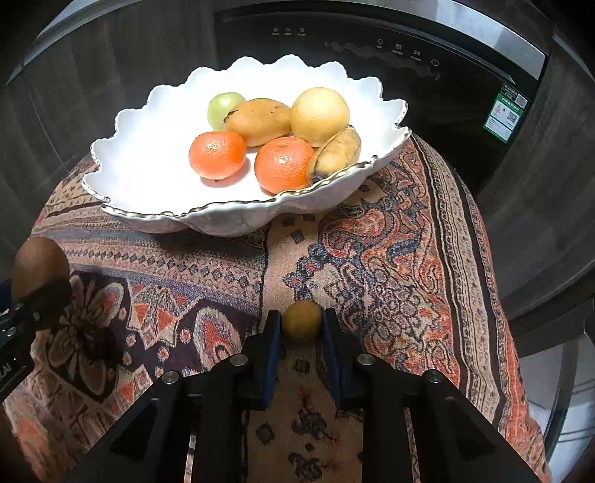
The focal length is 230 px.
The direct distance between the smooth green fruit @ (222, 104) and the small stubby banana @ (336, 150) works out to 148 mm.
Comparing how far the glossy white scalloped bowl @ (148, 185) and the small stubby banana @ (336, 150) are from the camera, the farther is the glossy white scalloped bowl.
Comparing how far the small round yellow-brown fruit @ (301, 320) and the spot at (344, 105) are from the camera, the farther is the spot at (344, 105).
The depth of the smooth green fruit @ (222, 104) is 187 mm.
The scene depth at the spot at (230, 119) is 168 mm.
The camera sees the spot at (396, 324) at a depth of 129 mm.
From where the picture was taken, the spot at (407, 86) is about 243 mm away.
The z-distance from the camera to the spot at (199, 286) is 139 mm.
